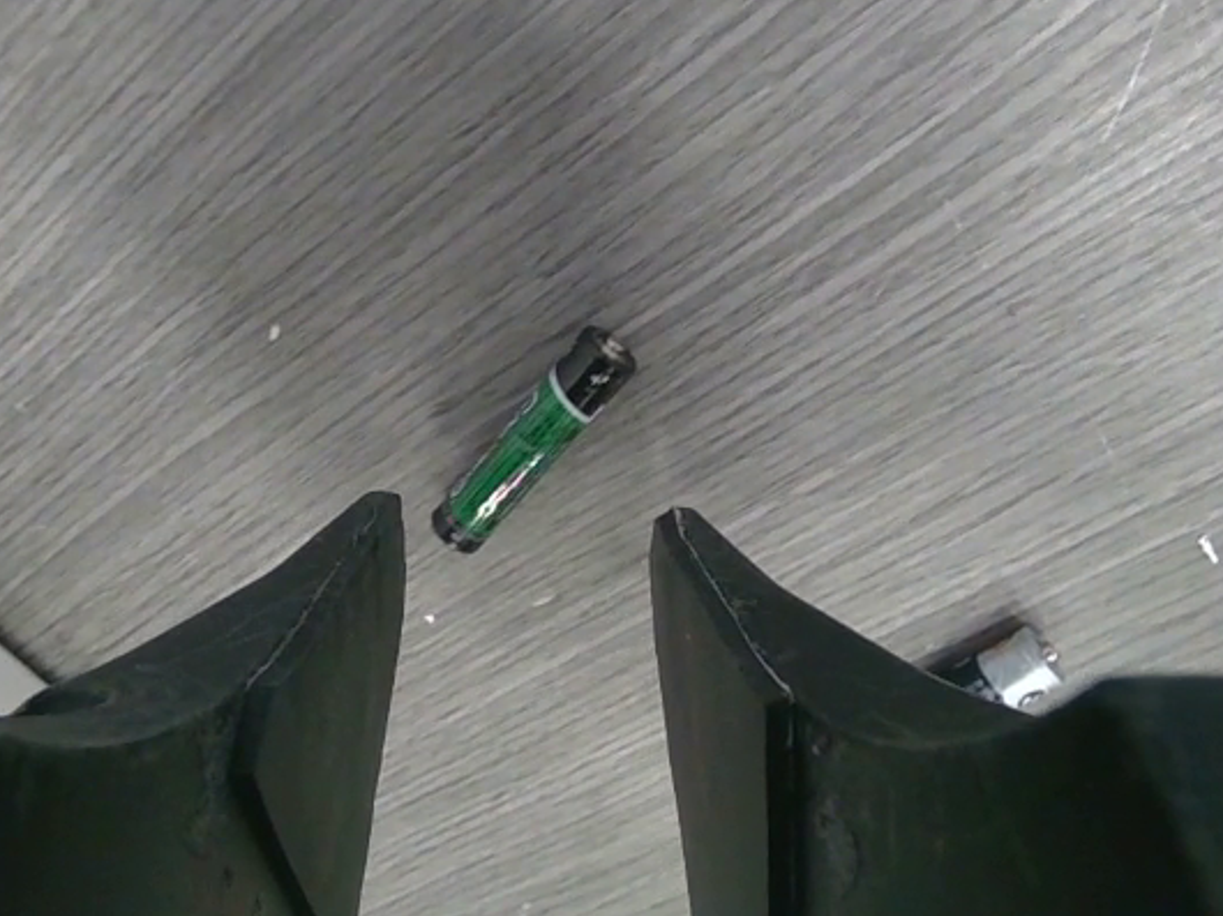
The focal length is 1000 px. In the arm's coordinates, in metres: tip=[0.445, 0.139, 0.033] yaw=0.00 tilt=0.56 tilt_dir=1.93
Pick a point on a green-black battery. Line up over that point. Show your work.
Green-black battery: pixel (591, 372)
Going straight down, the gripper lands at: (543, 496)
Offset right in the picture ≈ 0.008 m
Offset up in the picture ≈ 0.021 m
Picture right, in the arm's axes = (cos(yaw), sin(yaw)) = (cos(0.00), sin(0.00)) = (1.000, 0.000)
Picture up, in the arm's axes = (-sin(yaw), cos(yaw)) = (0.000, 1.000)
Move = offset right · picture right + offset up · picture up = 0.008 · (1.000, 0.000) + 0.021 · (0.000, 1.000) = (0.008, 0.021) m
Target = tip + move = (0.445, 0.139) + (0.008, 0.021) = (0.453, 0.160) m
Length of the move = √(0.008² + 0.021²) = 0.022 m
Lined up already (within 0.02 m)? 0.022 ≥ 0.02, so no
